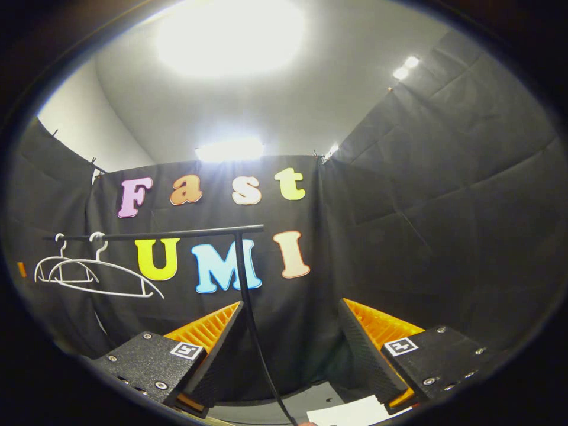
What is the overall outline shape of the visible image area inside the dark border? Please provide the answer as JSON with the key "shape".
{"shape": "round"}
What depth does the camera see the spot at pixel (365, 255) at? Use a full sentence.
Relative to the camera, the spot at pixel (365, 255) sits at a depth of 80.5 centimeters.
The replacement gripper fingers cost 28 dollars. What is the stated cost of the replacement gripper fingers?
The stated cost of the replacement gripper fingers is 28 dollars.
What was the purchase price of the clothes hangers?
Cannot be determined.
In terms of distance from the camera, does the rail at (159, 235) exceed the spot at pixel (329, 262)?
no
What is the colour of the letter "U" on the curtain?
The letter "U" is yellow.
